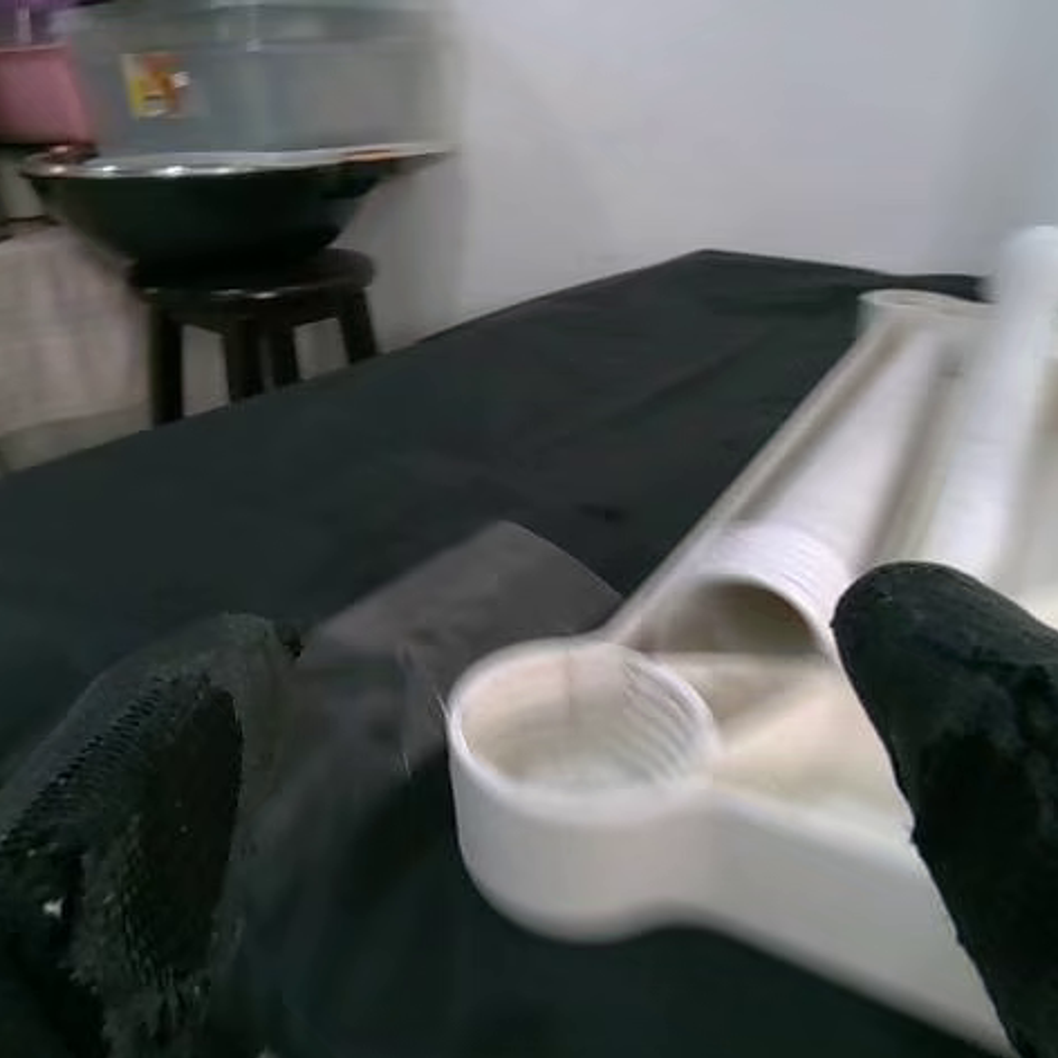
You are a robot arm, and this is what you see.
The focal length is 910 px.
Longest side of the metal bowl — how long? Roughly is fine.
The overall length of the metal bowl works out to 29cm.
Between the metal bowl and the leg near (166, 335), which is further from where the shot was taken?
Of the leg near (166, 335) and the metal bowl, the one with the larger depth is the leg.
